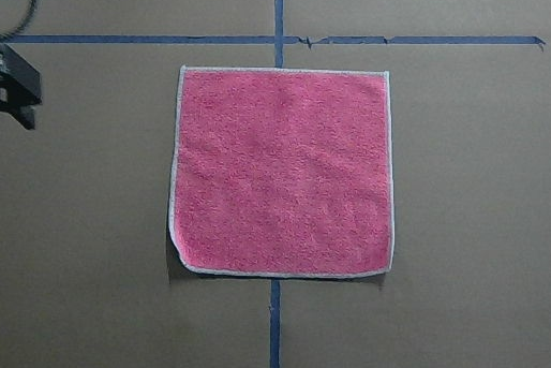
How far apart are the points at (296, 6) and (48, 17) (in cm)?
29.9
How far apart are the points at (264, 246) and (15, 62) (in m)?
0.334
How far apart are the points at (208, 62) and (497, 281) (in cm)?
40.8
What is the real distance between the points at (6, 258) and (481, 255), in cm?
50.8
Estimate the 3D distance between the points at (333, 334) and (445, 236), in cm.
16.1
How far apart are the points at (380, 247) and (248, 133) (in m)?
0.194
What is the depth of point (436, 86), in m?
0.881
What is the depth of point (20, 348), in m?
0.766
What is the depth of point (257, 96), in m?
0.868
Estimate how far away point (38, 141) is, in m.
0.853
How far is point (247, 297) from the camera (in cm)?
78.9
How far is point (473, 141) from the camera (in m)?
0.853
